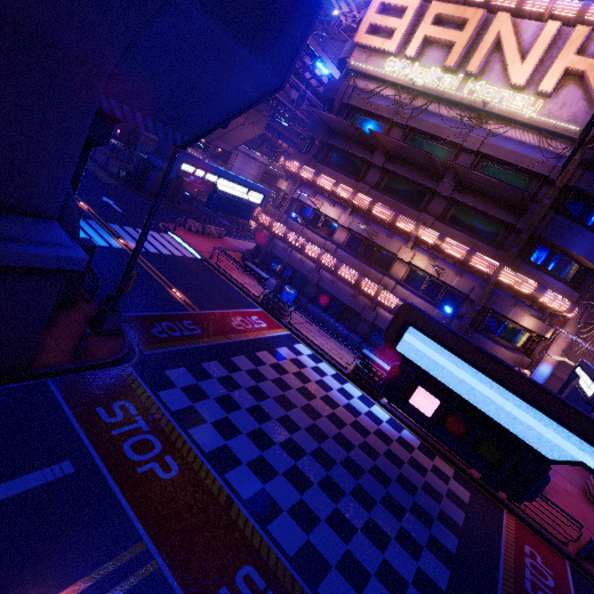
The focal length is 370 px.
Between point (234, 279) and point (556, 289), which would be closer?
point (556, 289)

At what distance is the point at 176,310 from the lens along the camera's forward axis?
1844 centimetres

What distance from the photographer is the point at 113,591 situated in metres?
7.42

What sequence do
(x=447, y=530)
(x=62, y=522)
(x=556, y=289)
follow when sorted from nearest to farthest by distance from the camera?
(x=62, y=522)
(x=447, y=530)
(x=556, y=289)

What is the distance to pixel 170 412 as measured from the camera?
12183 mm

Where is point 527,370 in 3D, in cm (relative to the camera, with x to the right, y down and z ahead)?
(1398, 439, 2256)

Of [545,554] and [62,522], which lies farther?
[545,554]

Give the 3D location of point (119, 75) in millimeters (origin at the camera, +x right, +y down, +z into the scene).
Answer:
(-5054, -6307, 9988)

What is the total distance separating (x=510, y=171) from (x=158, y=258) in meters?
22.1

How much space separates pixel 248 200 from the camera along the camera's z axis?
15728 millimetres

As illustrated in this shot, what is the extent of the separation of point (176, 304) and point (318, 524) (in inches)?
478

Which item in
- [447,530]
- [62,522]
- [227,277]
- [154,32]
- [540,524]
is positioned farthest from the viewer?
[227,277]

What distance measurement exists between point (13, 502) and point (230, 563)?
16.0 ft

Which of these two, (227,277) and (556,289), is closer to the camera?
(556,289)

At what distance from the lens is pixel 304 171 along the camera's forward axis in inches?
1047

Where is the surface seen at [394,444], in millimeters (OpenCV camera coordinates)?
(4498, 6746, 17349)

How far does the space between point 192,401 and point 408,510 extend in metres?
8.73

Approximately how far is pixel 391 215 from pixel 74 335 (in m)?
18.5

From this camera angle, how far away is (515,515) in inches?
671

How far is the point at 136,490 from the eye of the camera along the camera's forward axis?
9363 mm

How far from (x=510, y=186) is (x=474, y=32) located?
10.3 meters

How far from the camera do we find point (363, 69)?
2392 centimetres

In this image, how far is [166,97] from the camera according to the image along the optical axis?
11.2m
